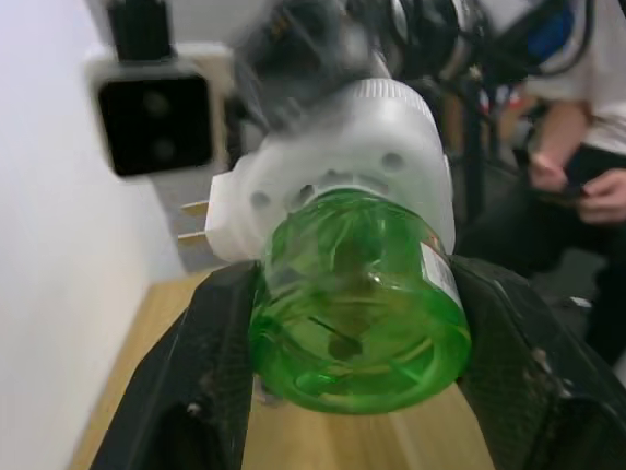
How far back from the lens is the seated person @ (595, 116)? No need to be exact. 0.87 m
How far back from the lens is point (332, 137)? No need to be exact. 0.11 m
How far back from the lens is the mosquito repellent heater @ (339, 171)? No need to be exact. 0.11 m
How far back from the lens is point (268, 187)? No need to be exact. 0.11 m
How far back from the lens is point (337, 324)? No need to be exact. 0.07 m
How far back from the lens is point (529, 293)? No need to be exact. 0.07 m
